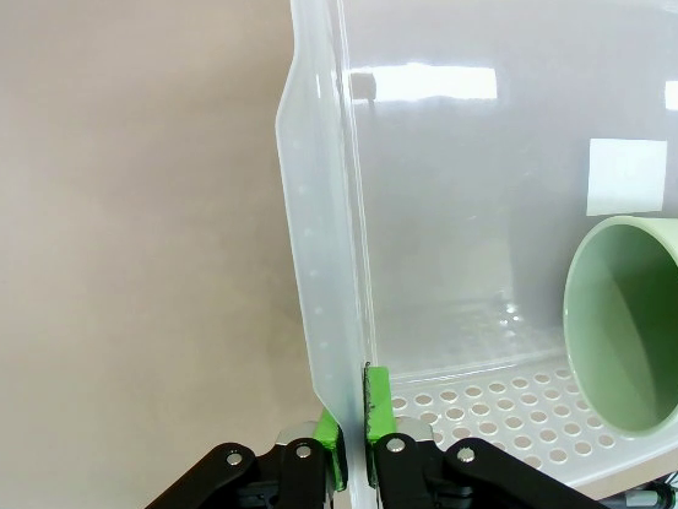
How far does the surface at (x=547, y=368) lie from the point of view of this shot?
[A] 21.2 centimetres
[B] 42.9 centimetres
A
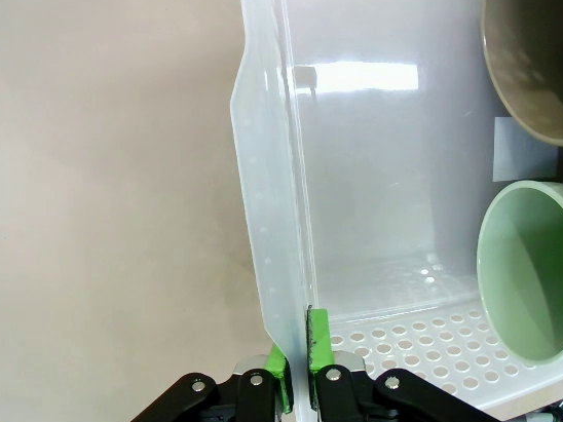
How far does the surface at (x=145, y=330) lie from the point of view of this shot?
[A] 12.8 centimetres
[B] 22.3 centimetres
B
